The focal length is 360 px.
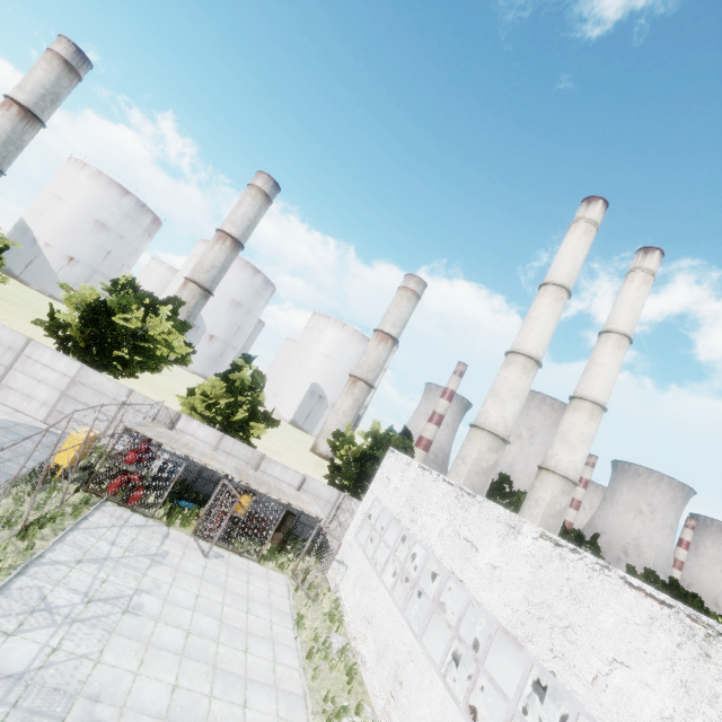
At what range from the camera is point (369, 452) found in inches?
1205

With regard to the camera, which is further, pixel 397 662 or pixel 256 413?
pixel 256 413

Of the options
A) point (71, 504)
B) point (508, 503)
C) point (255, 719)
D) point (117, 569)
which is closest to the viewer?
point (255, 719)

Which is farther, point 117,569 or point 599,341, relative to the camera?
point 599,341

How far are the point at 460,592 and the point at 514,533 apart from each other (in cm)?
1017

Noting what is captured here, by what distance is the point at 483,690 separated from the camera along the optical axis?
14883 mm

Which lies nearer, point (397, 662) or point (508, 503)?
point (397, 662)

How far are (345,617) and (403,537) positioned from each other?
6.28 meters

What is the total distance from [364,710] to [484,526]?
7.25 m

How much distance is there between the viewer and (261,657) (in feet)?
38.9

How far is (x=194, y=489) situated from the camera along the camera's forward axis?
72.5 feet

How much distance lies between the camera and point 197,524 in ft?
55.4

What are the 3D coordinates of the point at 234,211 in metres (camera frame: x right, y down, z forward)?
(-23.73, -27.95, 67.50)

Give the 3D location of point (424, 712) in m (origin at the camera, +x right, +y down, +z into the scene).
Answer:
(1.87, 10.29, 10.57)

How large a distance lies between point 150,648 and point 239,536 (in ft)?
30.4

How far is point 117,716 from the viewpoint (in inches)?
312

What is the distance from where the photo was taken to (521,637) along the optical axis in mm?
9281

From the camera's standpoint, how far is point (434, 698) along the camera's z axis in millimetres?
10516

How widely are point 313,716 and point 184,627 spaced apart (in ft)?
15.2

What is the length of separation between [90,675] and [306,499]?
514 inches

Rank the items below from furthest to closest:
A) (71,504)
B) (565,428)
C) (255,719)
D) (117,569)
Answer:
(565,428), (71,504), (117,569), (255,719)

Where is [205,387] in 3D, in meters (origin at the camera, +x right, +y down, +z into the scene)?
(-10.12, 1.73, 23.55)

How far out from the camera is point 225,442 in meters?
22.7
